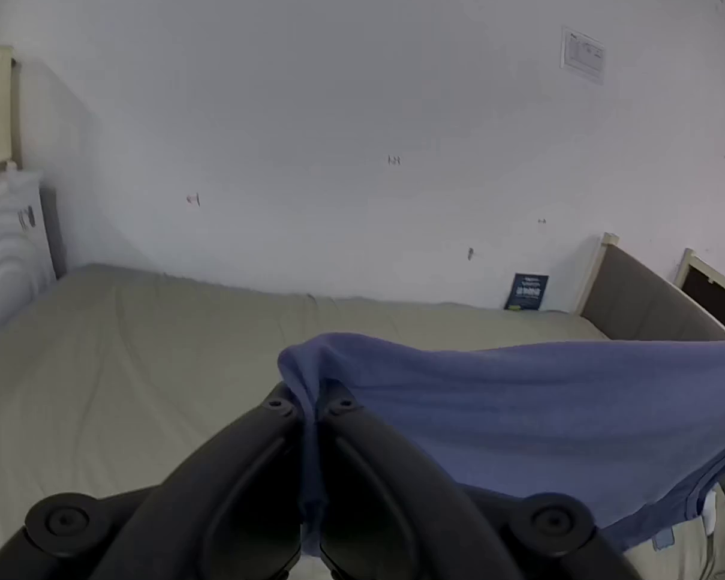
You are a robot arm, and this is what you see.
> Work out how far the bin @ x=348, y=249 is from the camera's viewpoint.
no bin in view
> If I drew a straight line from the surface at x=277, y=175 to the surface at x=255, y=83, how long would it be?
30.1 cm
> Can you see a beige sheet? True or false?
true
